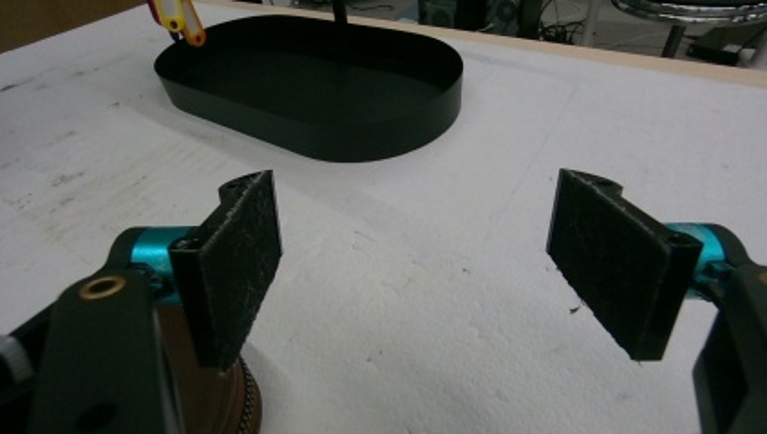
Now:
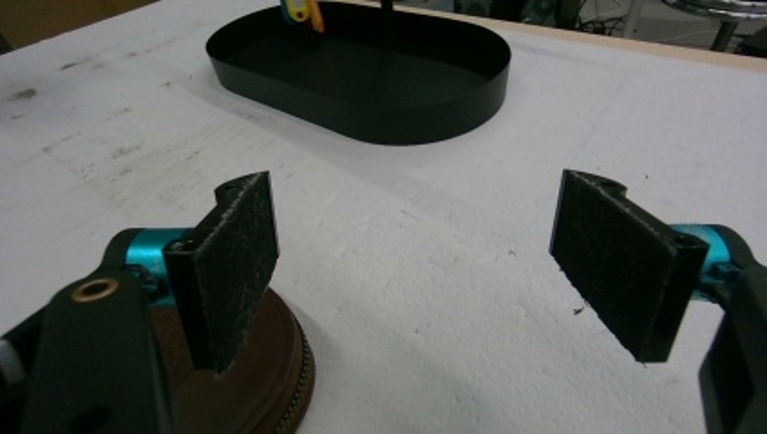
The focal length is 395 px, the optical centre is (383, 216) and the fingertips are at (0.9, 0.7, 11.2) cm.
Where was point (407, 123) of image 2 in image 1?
[360, 140]
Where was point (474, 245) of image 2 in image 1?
[428, 264]
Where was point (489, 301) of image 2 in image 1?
[442, 323]
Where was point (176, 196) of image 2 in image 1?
[120, 225]
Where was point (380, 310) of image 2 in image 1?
[332, 338]
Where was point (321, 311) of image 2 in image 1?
[270, 343]
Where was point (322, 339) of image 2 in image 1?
[271, 373]
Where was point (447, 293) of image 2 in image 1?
[400, 317]
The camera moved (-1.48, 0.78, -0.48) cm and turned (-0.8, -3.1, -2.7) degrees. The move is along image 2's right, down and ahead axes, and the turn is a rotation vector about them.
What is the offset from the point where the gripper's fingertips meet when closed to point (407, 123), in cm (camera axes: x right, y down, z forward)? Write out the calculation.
In image 1: (360, 140)
Lens distortion: small
Corrected for the turn = (360, 140) rotated by (0.8, 3.1, 2.7) degrees = (385, 134)
Parallax in x = 385 - 407 = -22 px
Pixels from centre = 385 - 383 = 2 px
Depth = (focal length * move right - pixels from centre * move ahead) / parallax = (395 * (-1.48) - 2 * (-0.48)) / (-22) = (-584.6 - (-0.96)) / (-22) = -583.64 / (-22) = 26.5 cm
Right of the camera = (x - centre x) * depth / focal length = (407 - 383) * 26.5 / 395 = 1.6 cm
Down from the camera = (y - centre y) * depth / focal length = (123 - 216) * 26.5 / 395 = -6.2 cm
From the fingertips = (right, down, depth) - fingertips = (1.6, -6.2, 26.5) - (0.9, 0.7, 11.2) = (0.7, -6.9, 15.3) cm
Would closing now pinch that exact spot? no
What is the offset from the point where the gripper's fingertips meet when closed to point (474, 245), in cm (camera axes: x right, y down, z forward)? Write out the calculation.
In image 1: (428, 264)
Lens distortion: small
Corrected for the turn = (428, 264) rotated by (0.8, 3.1, 2.7) degrees = (448, 261)
Parallax in x = 448 - 474 = -26 px
Pixels from centre = 448 - 383 = 65 px
Depth = (focal length * move right - pixels from centre * move ahead) / parallax = (395 * (-1.48) - 65 * (-0.48)) / (-26) = (-584.6 - (-31.2)) / (-26) = -553.4 / (-26) = 21.3 cm
Right of the camera = (x - centre x) * depth / focal length = (474 - 383) * 21.3 / 395 = 4.9 cm
Down from the camera = (y - centre y) * depth / focal length = (245 - 216) * 21.3 / 395 = 1.6 cm
From the fingertips = (right, down, depth) - fingertips = (4.9, 1.6, 21.3) - (0.9, 0.7, 11.2) = (4.0, 0.9, 10.1) cm
Would closing now pinch that exact spot? no
